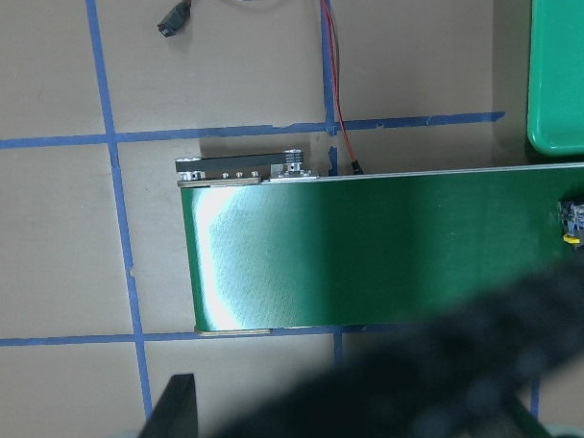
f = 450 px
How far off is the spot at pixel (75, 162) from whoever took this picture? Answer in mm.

493

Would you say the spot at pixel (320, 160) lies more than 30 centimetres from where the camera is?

yes

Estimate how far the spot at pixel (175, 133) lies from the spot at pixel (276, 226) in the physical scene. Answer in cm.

15.8

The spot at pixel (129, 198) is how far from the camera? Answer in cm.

50.0

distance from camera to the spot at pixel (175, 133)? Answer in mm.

484

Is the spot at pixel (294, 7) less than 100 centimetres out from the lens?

yes

